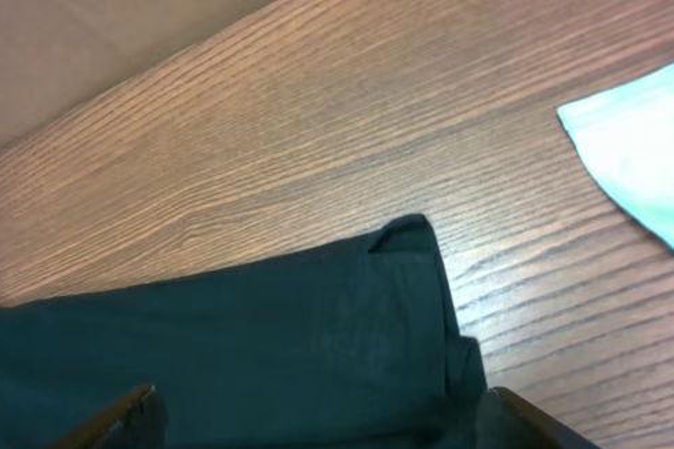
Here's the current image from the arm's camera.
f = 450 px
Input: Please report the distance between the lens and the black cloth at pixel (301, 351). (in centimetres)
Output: 29.2
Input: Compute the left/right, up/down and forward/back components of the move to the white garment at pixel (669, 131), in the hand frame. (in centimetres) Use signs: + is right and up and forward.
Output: (19.0, 2.8, 17.5)
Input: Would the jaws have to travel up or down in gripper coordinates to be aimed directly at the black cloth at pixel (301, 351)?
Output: down
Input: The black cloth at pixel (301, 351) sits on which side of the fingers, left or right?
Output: left
